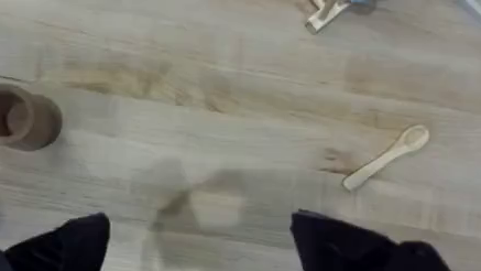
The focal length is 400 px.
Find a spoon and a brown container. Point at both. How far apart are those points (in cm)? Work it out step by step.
Spoon: at (414, 138), depth: about 44.4 cm
Brown container: at (14, 115), depth: about 42.2 cm
Offset in the image plane: about 43.1 cm
Depth offset = 44.4 - 42.2 = 2.2 cm
Straight-line distance = sqrt(offset in the image plane^2 + depth offset^2) = sqrt(43.1^2 + 2.2^2) = 43.2 cm
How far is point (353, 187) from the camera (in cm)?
44.2
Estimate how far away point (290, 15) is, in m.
0.446
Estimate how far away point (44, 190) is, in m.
0.436
